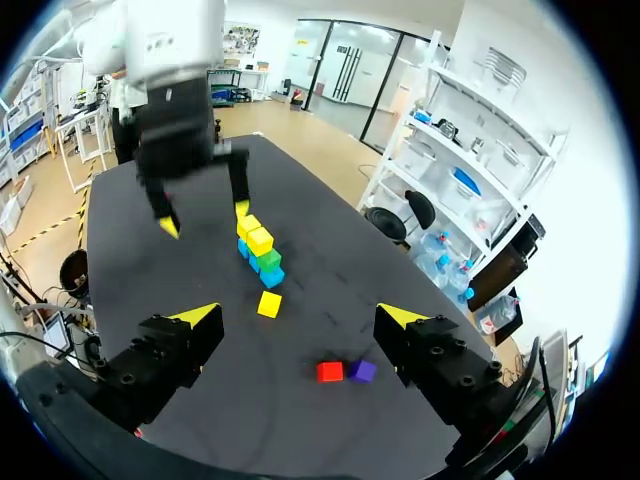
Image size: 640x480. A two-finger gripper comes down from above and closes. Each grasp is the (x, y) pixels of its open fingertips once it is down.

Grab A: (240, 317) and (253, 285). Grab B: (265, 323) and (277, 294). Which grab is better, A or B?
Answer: B

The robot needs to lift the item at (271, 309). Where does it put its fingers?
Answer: [[254, 302], [283, 312]]

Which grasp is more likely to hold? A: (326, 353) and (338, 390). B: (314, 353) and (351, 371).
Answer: A

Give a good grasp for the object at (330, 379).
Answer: [[325, 356], [329, 389]]

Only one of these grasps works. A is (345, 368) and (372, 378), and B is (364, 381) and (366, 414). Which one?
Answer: A

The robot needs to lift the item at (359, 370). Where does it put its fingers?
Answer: [[356, 356], [359, 389]]

